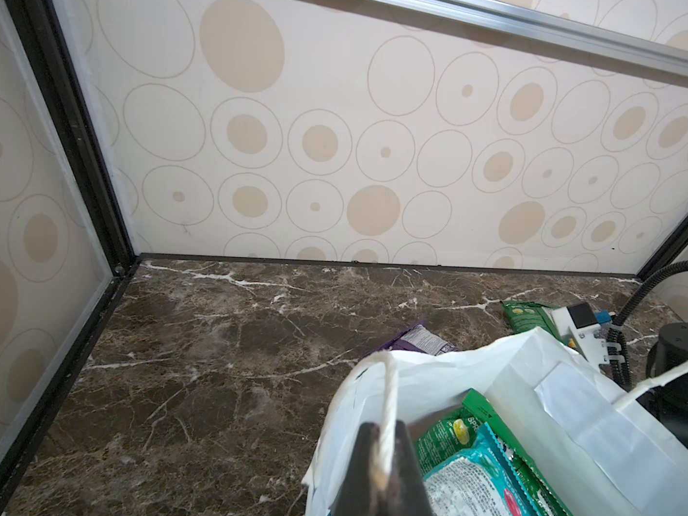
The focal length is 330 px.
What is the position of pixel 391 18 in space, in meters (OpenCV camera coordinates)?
(0.066, -0.306, 0.435)

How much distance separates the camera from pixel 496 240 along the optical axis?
696mm

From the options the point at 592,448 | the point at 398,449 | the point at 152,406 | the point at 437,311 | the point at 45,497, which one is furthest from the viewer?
the point at 437,311

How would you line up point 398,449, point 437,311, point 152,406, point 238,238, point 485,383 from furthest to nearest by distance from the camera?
point 238,238, point 437,311, point 152,406, point 485,383, point 398,449

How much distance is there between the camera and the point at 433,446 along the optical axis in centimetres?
25.5

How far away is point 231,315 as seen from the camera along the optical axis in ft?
1.73

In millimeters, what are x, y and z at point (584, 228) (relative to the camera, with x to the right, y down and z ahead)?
(558, -63, 690)

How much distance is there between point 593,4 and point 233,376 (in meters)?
0.71

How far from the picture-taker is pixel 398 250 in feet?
2.25

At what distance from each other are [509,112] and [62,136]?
2.156ft

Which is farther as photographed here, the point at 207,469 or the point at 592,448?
the point at 207,469

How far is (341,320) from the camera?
54.1cm

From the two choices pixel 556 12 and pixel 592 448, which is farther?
pixel 556 12

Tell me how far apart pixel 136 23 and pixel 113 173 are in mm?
212

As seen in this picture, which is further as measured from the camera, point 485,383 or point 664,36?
point 664,36

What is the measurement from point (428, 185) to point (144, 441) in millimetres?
539

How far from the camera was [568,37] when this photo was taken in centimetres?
42.7

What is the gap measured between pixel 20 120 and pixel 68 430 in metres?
0.34

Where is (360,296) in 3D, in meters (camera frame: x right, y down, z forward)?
(0.032, 0.064, 0.587)

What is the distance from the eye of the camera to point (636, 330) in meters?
0.60

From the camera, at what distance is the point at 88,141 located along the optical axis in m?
0.48

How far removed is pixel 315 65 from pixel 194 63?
15.9cm

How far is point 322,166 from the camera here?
56.2cm
